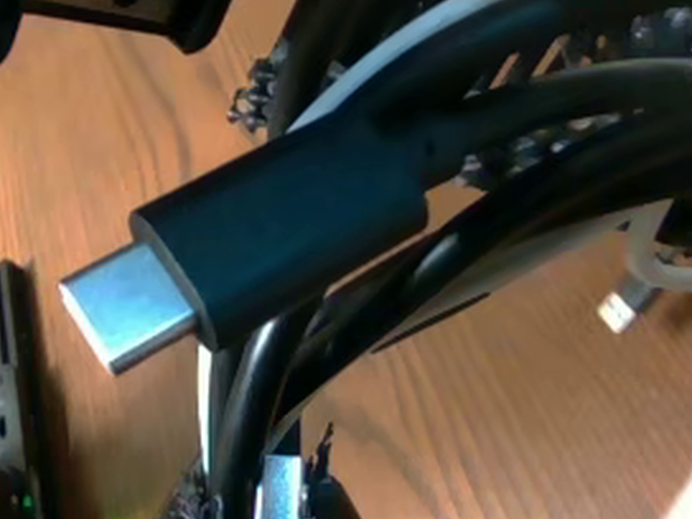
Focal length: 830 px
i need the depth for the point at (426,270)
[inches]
4.0

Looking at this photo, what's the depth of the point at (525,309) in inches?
15.5

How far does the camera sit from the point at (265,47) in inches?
22.8

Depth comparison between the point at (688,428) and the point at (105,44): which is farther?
point at (105,44)

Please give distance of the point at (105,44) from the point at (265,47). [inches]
7.4

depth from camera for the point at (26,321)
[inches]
21.5

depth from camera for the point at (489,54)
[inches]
3.8

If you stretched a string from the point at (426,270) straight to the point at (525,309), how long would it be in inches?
11.8

